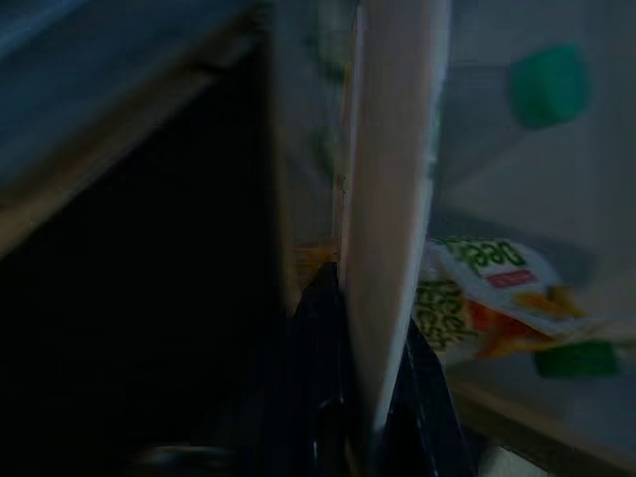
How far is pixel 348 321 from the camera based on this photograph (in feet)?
0.255

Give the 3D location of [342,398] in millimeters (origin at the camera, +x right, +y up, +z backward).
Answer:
(4, -26, -67)

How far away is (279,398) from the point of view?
0.066 metres

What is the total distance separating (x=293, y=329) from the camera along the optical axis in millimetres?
76

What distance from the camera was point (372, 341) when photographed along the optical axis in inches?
2.66

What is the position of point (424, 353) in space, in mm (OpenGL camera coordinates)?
(19, -20, -72)

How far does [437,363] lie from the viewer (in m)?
0.071

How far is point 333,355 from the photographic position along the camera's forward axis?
0.072m

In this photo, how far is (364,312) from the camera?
71 mm

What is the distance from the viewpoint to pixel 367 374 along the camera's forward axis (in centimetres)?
6.8

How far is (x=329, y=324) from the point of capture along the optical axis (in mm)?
76

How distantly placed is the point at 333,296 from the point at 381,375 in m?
0.022

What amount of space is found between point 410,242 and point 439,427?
0.030 m

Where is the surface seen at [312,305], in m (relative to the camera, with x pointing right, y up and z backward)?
(-0.001, -0.013, -0.081)
